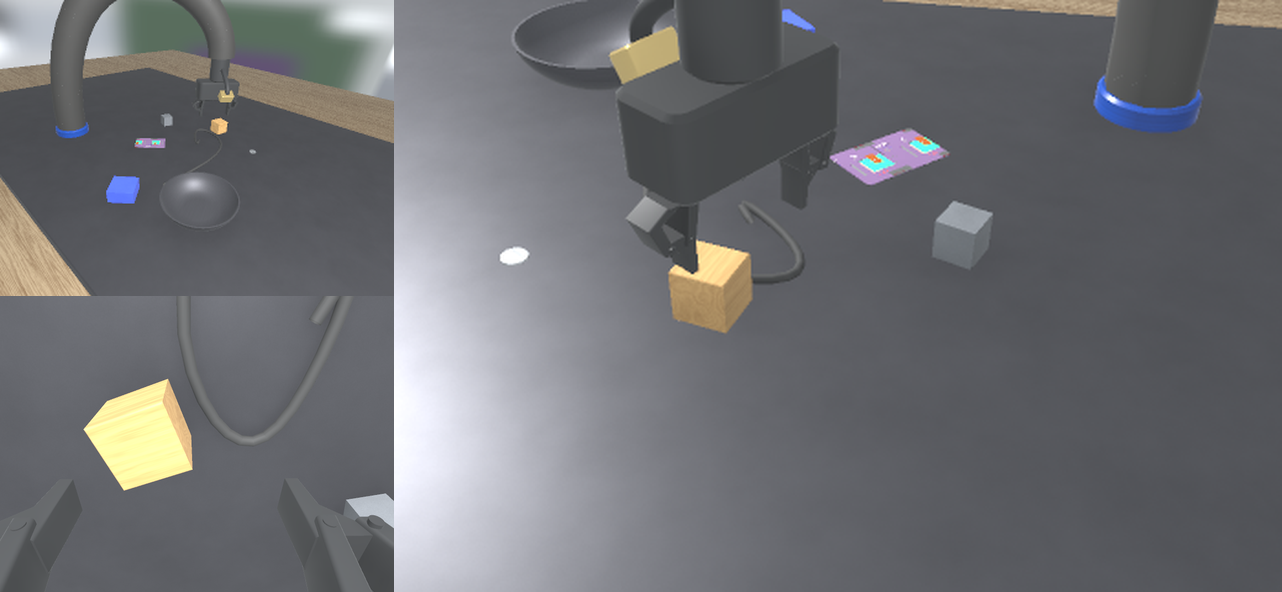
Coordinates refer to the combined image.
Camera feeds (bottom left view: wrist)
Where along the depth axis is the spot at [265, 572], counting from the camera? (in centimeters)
Close to 23.0 cm.
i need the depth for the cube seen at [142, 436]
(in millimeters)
I'd estimate 109 mm.
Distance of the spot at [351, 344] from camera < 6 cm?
No
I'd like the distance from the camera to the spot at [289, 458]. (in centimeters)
16.5 cm.
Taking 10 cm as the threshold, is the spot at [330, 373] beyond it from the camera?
Yes
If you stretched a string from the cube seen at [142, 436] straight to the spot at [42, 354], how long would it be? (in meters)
About 0.073 m, straight-line.
